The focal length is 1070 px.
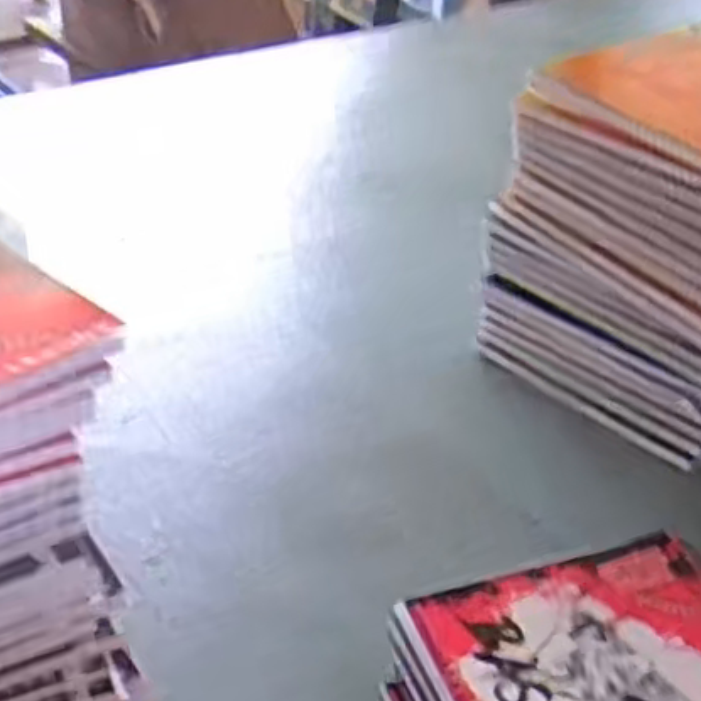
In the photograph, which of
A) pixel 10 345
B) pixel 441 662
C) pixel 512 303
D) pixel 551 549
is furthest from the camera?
pixel 512 303

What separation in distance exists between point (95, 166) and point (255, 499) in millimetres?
538

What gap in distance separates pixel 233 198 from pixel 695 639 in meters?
0.698

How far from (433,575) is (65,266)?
46.8 centimetres

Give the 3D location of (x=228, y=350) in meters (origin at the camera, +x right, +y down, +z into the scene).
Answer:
(-0.089, 0.001, 0.799)

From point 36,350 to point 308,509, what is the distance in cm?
33.9

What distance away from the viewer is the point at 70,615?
36.3 centimetres

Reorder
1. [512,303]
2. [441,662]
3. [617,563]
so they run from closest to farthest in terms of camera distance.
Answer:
[441,662]
[617,563]
[512,303]

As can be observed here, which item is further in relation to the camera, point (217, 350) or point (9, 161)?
point (9, 161)

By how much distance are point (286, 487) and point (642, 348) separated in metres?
0.256

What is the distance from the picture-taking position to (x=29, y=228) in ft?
3.175

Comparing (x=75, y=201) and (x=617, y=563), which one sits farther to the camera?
(x=75, y=201)

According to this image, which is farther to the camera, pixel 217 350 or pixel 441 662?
pixel 217 350

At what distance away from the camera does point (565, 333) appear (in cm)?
76.9

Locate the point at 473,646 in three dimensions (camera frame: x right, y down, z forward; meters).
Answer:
(0.057, 0.137, 0.485)

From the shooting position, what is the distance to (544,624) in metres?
0.494

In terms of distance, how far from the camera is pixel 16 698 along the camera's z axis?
0.360 m

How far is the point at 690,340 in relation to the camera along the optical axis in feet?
2.175

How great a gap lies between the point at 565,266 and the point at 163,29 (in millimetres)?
2159

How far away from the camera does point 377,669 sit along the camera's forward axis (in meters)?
0.559

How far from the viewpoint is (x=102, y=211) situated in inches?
39.79

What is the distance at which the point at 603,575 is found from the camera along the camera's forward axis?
0.521m

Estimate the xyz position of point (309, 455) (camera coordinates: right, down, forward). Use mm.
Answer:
(-26, 70, 710)
